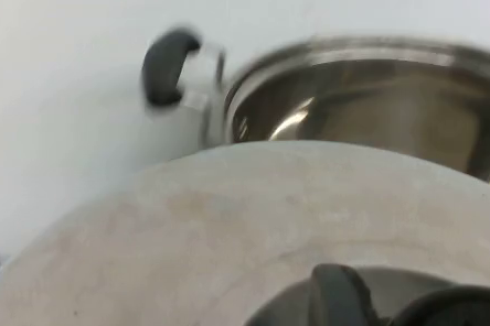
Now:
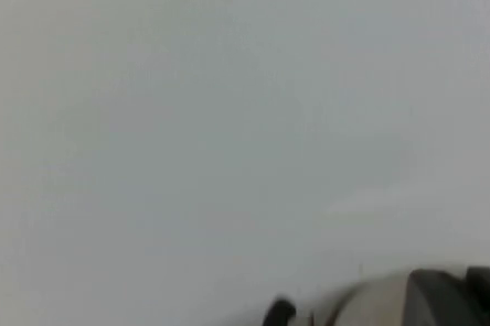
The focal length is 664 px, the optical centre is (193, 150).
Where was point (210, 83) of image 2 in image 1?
out of view
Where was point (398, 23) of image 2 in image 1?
out of view
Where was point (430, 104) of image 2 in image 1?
out of view
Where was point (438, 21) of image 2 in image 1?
out of view
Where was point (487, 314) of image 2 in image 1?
on the gripper
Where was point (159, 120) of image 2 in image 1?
out of view
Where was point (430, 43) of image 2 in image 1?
out of view
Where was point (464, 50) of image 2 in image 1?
out of view
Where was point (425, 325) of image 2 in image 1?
on the gripper
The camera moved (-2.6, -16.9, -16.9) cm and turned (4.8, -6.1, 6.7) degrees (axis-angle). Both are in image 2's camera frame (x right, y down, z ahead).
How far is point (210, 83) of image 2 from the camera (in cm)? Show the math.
Same point in image 1: out of view, so can't triangulate
Depth ≈ 49.3 cm
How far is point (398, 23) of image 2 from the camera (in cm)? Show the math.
Same point in image 1: out of view, so can't triangulate
Depth ≈ 50.1 cm
